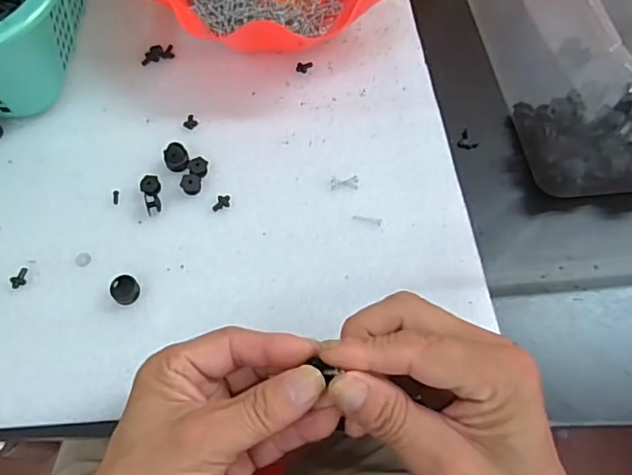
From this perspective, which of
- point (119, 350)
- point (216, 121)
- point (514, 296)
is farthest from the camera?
point (216, 121)

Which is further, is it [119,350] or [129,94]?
[129,94]

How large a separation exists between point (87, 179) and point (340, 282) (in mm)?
196

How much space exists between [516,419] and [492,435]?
1.2cm

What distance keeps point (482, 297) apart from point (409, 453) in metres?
0.130

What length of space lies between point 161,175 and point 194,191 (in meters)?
0.029

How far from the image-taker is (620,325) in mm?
345

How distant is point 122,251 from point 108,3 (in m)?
0.247

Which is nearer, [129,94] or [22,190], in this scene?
[22,190]

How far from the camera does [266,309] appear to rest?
333 millimetres

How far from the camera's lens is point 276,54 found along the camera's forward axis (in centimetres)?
42.4

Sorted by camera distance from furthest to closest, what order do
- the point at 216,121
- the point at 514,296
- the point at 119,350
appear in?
the point at 216,121 > the point at 514,296 > the point at 119,350

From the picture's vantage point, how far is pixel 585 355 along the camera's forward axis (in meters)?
0.336

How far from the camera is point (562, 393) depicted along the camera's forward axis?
0.331 meters

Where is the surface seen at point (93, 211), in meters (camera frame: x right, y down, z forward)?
(-0.156, -0.018, 0.361)

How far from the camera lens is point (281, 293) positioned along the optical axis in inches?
13.30

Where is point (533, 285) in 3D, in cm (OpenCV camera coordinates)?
(13.9, 3.0, 35.7)

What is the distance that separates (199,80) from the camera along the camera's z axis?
0.413m

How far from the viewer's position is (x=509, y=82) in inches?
16.55

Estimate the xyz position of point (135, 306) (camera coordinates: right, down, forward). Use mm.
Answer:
(-115, 44, 332)

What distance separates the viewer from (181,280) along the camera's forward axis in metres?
0.341

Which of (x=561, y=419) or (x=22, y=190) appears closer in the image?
(x=561, y=419)

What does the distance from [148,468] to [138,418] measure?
0.027m
